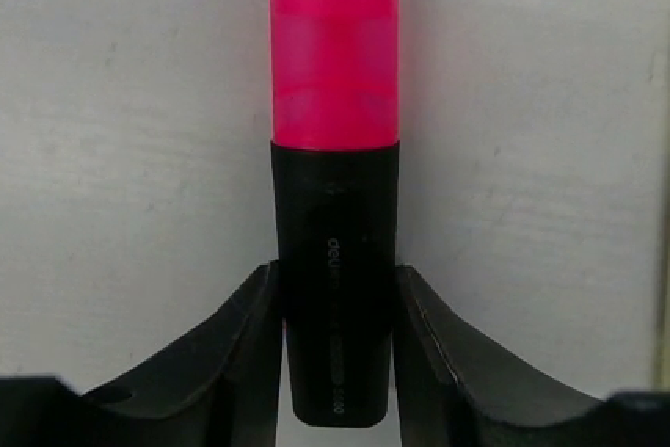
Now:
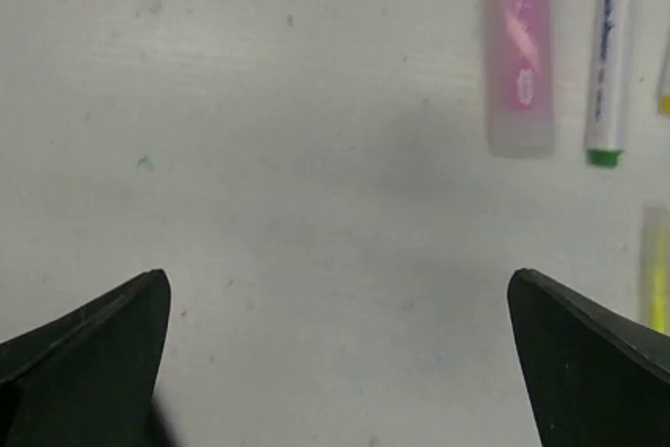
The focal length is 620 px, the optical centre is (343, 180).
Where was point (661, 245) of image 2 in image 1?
out of view
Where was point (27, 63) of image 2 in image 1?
out of view
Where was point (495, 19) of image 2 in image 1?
out of view
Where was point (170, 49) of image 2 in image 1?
out of view
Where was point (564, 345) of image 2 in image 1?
on the gripper
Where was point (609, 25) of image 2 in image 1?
out of view
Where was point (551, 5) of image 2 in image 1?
out of view
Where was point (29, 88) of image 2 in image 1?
out of view
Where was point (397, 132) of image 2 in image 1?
out of view
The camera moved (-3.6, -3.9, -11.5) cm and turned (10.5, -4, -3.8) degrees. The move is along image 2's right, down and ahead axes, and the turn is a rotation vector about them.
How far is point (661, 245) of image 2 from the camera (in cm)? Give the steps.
In image 1: out of view, so can't triangulate
Depth ≈ 24.2 cm
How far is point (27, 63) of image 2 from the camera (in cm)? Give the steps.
In image 1: out of view, so can't triangulate
Depth ≈ 27.3 cm
